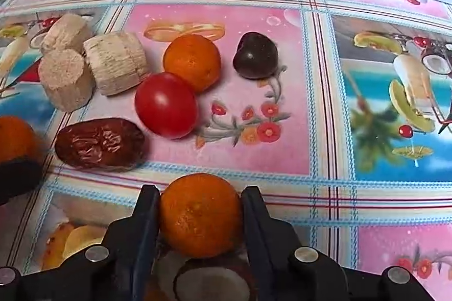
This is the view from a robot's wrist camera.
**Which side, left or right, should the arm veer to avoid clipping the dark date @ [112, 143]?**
right

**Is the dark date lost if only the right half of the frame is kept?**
yes

